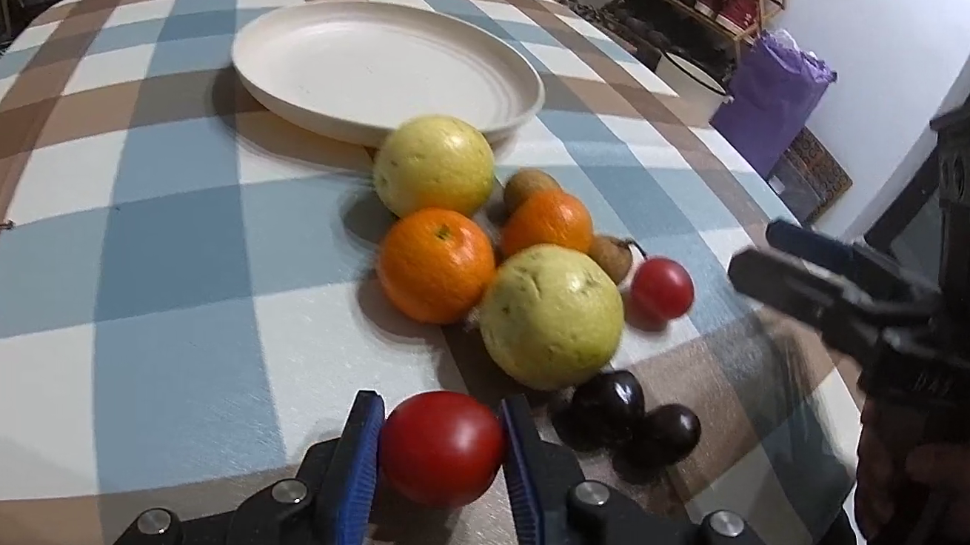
- Which direction in the image, down or up, should the cream oval plate located at (380, 69) be moved toward the round red tomato located at (443, 448)?
= down
- Is the cream oval plate located at (380, 69) supposed to come closer to the camera or go farther from the camera to get to the round red tomato located at (443, 448)?
= closer
- Is the round red tomato located at (443, 448) less wide than 1.5 cm? Answer yes or no.
= no
